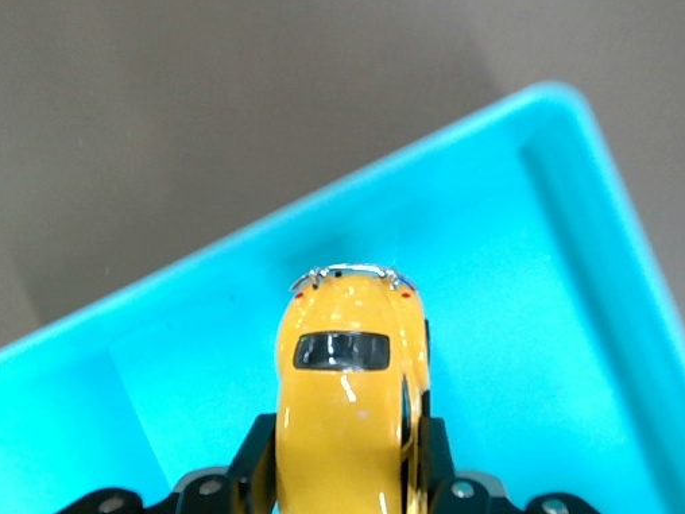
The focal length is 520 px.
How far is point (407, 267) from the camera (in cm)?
29.3
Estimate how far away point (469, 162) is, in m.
0.253
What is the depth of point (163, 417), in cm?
34.3
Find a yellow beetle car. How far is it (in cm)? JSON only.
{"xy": [352, 343], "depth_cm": 14.5}
